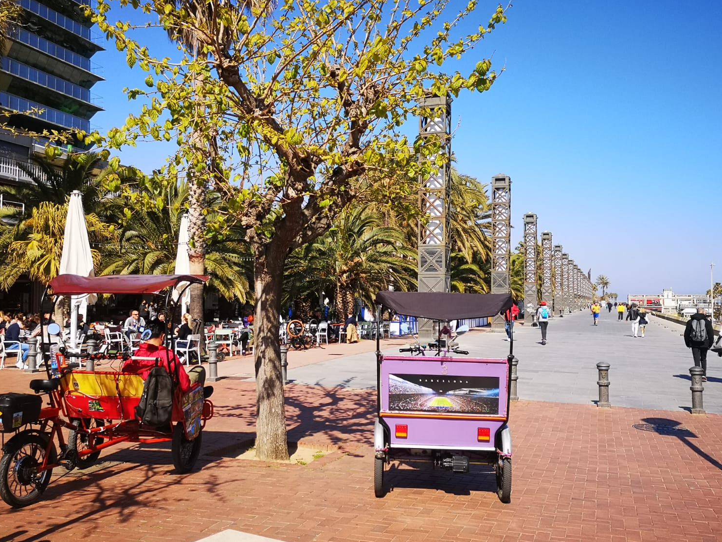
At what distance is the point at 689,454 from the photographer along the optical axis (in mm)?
8642

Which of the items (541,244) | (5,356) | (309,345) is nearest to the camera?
(5,356)

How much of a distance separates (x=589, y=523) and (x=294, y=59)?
5959mm

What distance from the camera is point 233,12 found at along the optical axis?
796cm

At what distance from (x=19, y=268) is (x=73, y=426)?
1757cm

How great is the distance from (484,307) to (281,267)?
2613 millimetres

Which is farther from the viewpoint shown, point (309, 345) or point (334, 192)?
point (309, 345)

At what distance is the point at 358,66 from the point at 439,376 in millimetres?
3442

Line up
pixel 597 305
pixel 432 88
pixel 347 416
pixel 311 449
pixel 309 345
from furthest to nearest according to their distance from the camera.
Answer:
pixel 597 305, pixel 309 345, pixel 347 416, pixel 311 449, pixel 432 88

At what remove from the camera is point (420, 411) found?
6686 mm

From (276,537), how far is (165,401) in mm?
2157

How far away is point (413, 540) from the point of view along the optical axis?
5.40 m

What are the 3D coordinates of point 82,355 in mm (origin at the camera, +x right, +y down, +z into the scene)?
(-4626, 1406, 10815)

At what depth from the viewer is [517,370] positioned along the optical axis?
58.3 ft

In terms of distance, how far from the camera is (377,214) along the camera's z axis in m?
32.5

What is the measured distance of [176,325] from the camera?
63.4 feet

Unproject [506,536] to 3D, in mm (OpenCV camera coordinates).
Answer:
(1227, 2240, 5544)

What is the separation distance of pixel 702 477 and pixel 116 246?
2243cm

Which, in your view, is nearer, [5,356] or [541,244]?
[5,356]

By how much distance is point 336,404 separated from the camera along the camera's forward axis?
40.5ft

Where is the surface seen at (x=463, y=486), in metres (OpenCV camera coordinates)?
(1.13, 2.36, 7.19)

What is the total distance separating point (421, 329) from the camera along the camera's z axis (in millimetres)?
22376

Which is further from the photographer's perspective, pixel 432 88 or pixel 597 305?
pixel 597 305
